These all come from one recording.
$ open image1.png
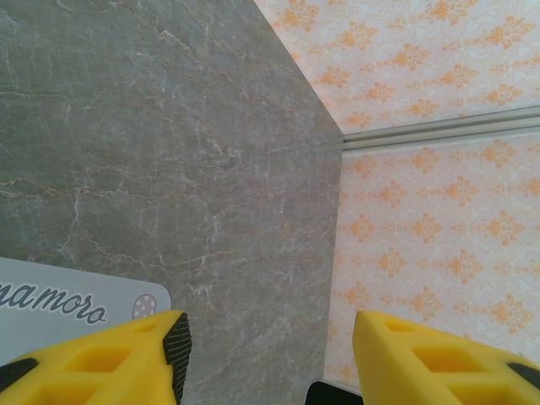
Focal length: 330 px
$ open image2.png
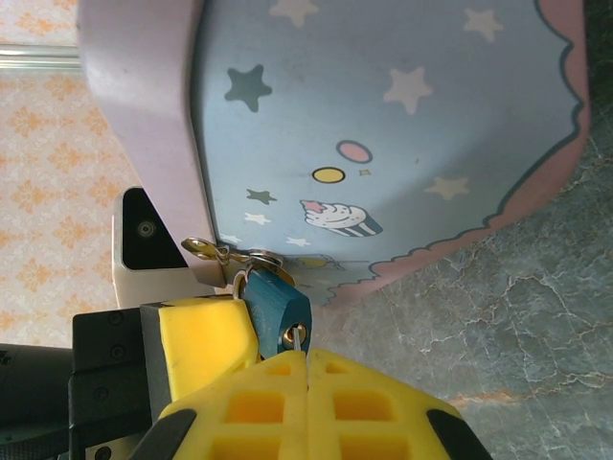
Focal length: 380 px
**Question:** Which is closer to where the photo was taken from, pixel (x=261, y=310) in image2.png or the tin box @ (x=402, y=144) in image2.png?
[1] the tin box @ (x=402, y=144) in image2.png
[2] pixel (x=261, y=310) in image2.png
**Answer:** 1

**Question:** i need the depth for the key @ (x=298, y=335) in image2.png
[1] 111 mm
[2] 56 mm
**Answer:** 1

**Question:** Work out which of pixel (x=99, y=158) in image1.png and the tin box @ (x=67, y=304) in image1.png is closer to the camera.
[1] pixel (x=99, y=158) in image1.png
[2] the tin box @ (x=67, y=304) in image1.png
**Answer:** 2

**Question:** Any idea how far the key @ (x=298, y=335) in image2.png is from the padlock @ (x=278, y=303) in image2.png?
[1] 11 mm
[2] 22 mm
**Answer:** 1

